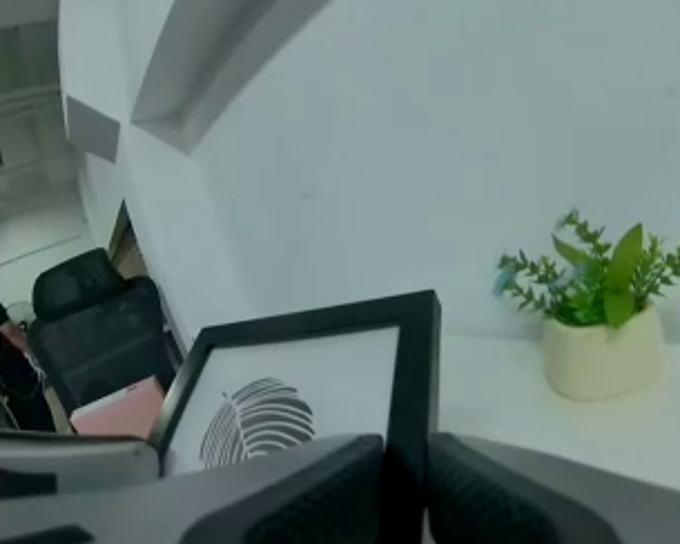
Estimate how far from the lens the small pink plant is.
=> The camera can't see the small pink plant from here.
